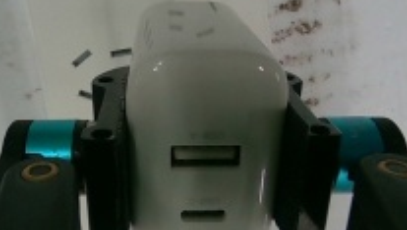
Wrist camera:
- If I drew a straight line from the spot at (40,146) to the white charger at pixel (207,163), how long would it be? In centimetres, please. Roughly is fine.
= 3
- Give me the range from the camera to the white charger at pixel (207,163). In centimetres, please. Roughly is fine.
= 9
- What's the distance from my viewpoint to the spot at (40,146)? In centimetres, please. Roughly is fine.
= 8
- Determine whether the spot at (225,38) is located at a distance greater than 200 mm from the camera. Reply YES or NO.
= NO
